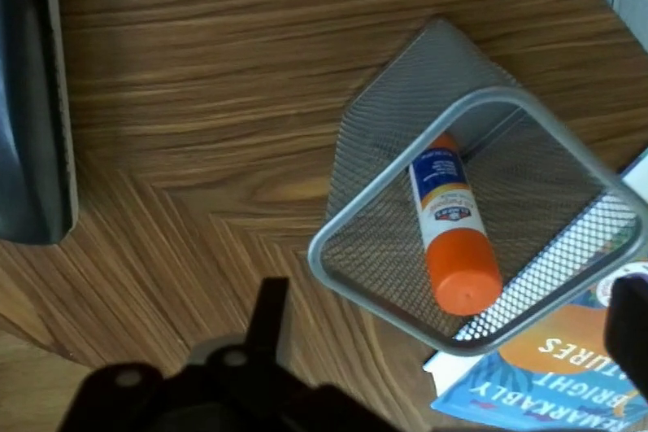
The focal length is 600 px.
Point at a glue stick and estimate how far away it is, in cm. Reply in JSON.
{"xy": [466, 278], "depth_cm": 23.2}
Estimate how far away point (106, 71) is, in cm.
27.9
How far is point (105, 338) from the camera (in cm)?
40.2
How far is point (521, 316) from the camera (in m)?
0.243
